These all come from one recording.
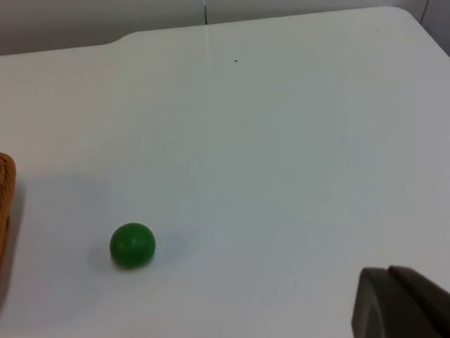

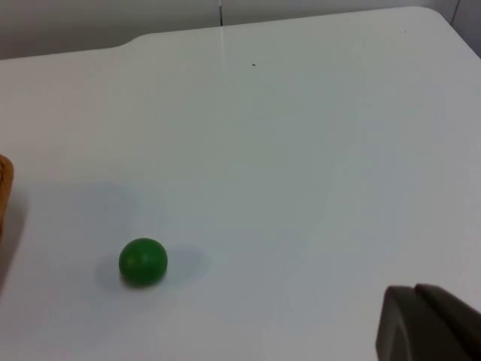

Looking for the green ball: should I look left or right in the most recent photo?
left
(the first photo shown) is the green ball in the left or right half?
left
